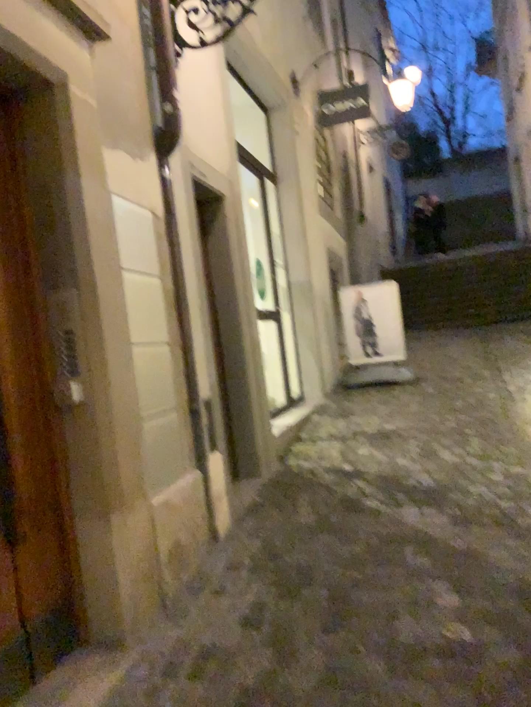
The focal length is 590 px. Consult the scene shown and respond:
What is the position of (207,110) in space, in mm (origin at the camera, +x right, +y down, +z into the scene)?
(-350, -1451, 3625)

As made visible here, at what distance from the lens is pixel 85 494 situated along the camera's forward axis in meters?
2.21

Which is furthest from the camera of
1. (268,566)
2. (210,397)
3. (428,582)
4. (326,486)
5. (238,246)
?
(238,246)

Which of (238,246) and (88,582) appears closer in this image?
(88,582)

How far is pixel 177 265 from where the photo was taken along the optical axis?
297 cm

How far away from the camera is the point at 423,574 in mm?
2486

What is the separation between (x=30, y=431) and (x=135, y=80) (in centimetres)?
177

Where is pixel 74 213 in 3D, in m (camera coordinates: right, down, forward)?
(-0.71, -0.50, 2.19)

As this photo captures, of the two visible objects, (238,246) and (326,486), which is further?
(238,246)

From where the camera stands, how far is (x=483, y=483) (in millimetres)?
3445

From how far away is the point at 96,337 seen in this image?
88.1 inches

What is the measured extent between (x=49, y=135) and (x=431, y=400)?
3734mm

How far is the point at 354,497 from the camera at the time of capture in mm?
3400

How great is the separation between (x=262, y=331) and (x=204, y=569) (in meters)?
2.20

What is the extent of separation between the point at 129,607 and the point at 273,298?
10.0 ft

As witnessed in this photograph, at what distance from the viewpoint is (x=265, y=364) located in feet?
15.0

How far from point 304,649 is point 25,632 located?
947mm

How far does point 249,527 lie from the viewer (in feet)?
10.3

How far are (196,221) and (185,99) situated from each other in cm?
75

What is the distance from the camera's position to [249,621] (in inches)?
89.0

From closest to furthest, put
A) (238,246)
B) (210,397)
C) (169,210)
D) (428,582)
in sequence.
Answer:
1. (428,582)
2. (169,210)
3. (210,397)
4. (238,246)

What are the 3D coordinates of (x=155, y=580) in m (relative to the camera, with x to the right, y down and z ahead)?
(-0.44, 0.94, 2.36)

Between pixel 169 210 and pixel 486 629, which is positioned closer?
pixel 486 629
